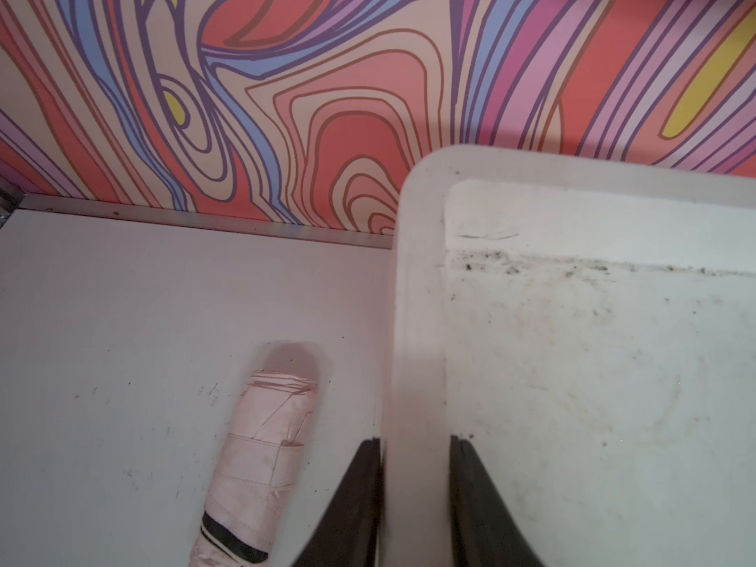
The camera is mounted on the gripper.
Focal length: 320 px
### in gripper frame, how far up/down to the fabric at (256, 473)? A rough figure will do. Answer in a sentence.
Move 160 mm down.

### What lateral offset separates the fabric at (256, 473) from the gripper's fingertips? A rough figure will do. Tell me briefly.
Should be 128 mm left.

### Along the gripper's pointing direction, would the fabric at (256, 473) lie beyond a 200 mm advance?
Nope.

